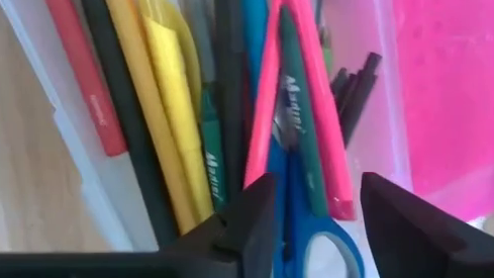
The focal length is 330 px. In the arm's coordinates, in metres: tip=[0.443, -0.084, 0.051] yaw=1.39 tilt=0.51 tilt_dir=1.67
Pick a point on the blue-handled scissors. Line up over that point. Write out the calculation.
Blue-handled scissors: pixel (318, 253)
Going straight down, the gripper lands at: (276, 158)
Gap right in the picture ≈ 0.018 m
Gap up in the picture ≈ -0.047 m
Picture right, in the arm's axes = (cos(yaw), sin(yaw)) = (cos(1.39), sin(1.39)) = (0.180, 0.984)
Picture up, in the arm's axes = (-sin(yaw), cos(yaw)) = (-0.984, 0.180)
Move = gap right * picture right + gap up * picture up = 0.018 * (0.180, 0.984) + (-0.047) * (-0.984, 0.180) = (0.049, 0.009) m
New position = tip + move = (0.443, -0.084) + (0.049, 0.009) = (0.492, -0.075) m
Length of the move = sqrt(0.049^2 + 0.009^2) = 0.050 m
Already lined up (within 0.02 m)? 0.050 >= 0.02, so no
